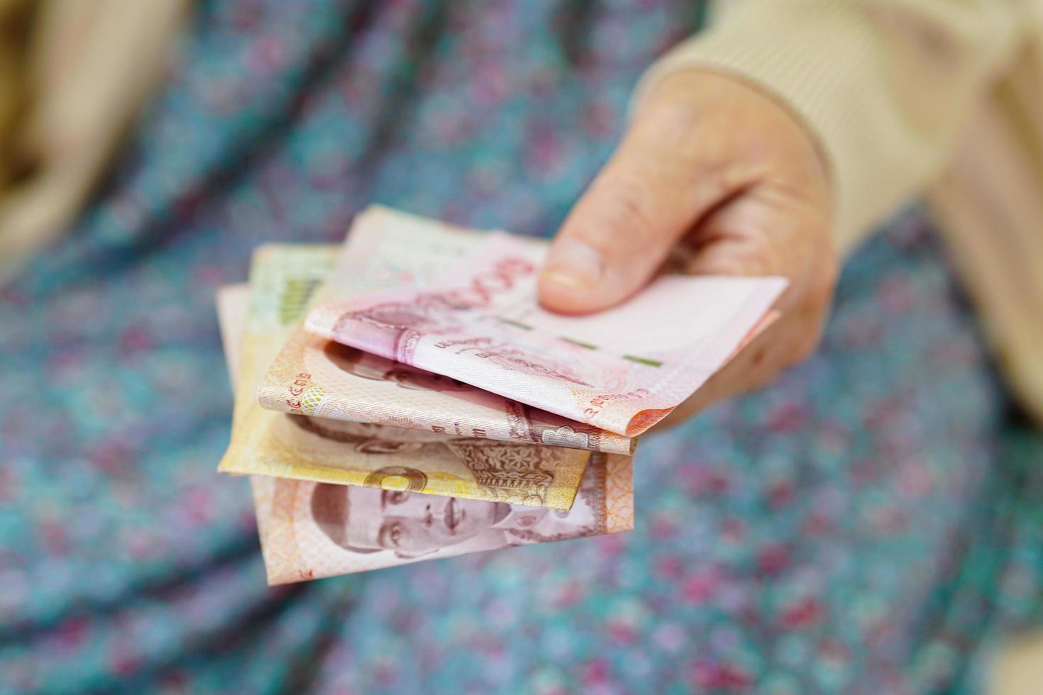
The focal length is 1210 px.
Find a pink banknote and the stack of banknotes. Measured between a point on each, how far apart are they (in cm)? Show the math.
Pink banknote: at (556, 346), depth ≈ 26.9 cm
Stack of banknotes: at (450, 394), depth ≈ 24.6 cm
Offset across the image ≈ 2.4 cm
Depth offset = 26.9 − 24.6 = 2.3 cm
Distance = √(offset across the image² + depth offset²) = √(2.4² + 2.3²) = 3.3 cm
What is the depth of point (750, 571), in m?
0.348
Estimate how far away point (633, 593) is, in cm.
33.6
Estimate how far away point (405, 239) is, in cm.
32.2
